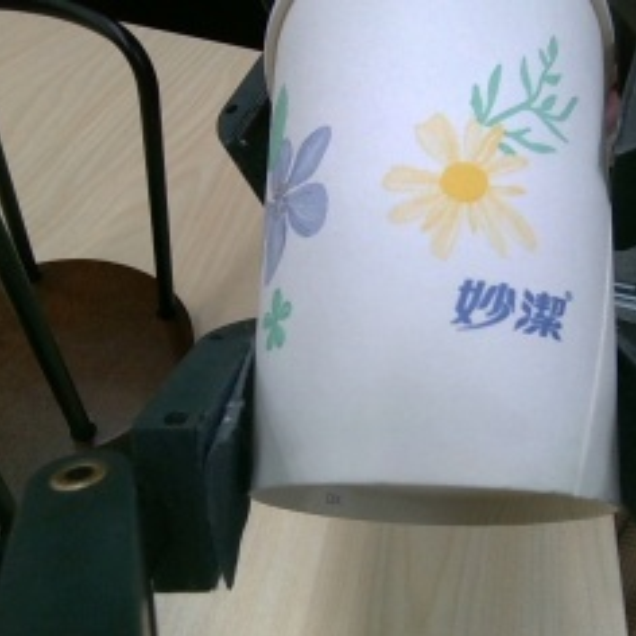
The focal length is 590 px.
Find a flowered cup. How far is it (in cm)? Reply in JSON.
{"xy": [432, 397], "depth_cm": 7.2}
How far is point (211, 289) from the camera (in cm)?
28.4
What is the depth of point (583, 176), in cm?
8.2
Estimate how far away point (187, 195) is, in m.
0.33
